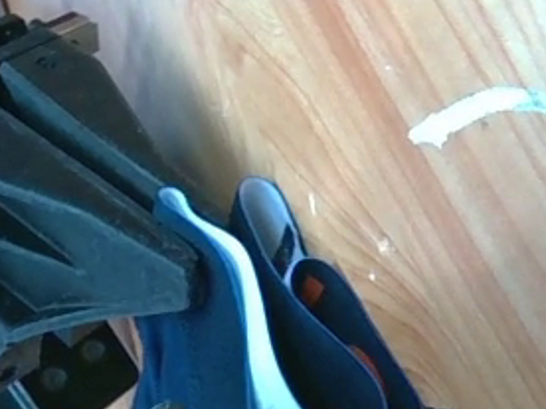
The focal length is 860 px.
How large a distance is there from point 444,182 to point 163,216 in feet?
0.221

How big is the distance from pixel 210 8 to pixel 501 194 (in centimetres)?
11.1

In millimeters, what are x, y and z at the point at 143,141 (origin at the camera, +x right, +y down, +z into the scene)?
(-29, -14, 198)

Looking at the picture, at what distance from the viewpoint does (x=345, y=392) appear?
0.152 m

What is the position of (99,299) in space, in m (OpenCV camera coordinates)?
(-0.040, 0.022, 0.200)

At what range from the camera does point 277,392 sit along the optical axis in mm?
151

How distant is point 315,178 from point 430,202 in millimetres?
40

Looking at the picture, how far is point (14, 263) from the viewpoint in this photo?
0.222 m

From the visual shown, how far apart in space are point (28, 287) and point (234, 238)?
0.244 feet

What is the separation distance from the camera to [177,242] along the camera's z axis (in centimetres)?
17.6

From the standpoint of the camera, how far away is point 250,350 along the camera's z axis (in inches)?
6.19

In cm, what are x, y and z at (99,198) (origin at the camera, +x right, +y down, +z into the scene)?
(-3.6, -0.1, 18.5)

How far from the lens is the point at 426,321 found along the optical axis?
5.77 inches

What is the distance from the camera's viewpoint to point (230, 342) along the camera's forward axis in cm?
16.5

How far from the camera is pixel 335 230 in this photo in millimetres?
173

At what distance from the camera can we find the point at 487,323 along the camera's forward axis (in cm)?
13.1
